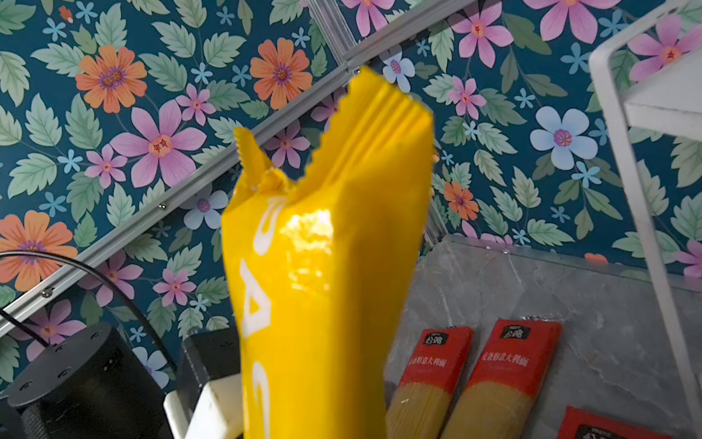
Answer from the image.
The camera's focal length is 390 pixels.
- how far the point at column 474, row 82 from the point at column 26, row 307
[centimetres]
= 74.8
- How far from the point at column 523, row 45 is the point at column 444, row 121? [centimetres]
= 20.1
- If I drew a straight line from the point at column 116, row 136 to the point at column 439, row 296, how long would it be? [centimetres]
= 60.6
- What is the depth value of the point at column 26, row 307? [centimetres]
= 55.7
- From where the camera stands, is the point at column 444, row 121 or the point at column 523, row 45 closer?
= point at column 523, row 45
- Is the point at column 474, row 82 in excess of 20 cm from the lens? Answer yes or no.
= Yes
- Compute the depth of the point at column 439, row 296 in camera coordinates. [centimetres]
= 70.9
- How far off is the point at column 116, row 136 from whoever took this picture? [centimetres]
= 62.3
